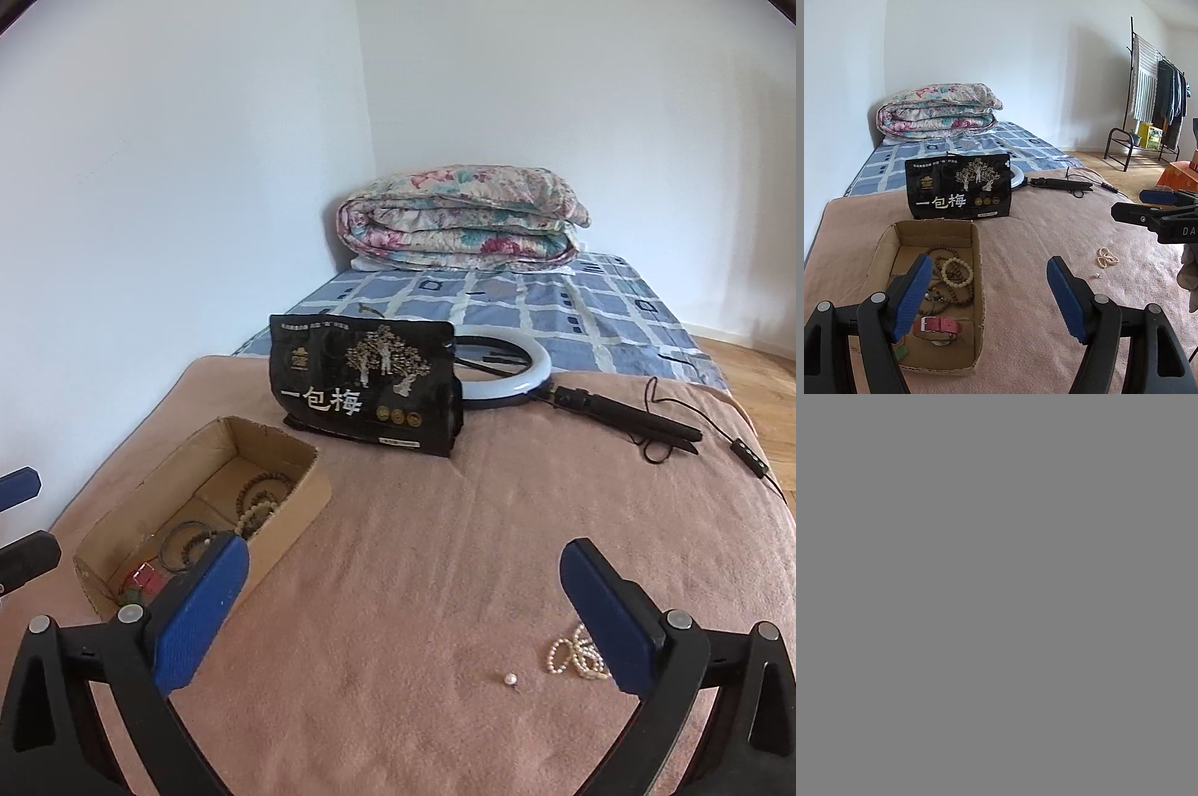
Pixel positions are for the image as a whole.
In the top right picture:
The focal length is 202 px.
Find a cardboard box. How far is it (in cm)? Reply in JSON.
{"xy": [978, 261], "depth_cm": 30.7}
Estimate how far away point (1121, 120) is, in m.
1.919
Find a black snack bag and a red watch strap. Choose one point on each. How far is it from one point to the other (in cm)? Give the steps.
Black snack bag: pixel (959, 191), depth ≈ 44.7 cm
Red watch strap: pixel (938, 326), depth ≈ 20.1 cm
Offset across the image ≈ 17.5 cm
Depth offset = 44.7 - 20.1 = 24.6 cm
Straight-line distance = √(offset across the image² + depth offset²) = √(17.5² + 24.6²) = 30.2 cm
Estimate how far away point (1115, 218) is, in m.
0.165
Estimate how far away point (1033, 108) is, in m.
1.649
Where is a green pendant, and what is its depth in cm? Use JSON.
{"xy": [901, 352], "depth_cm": 20.3}
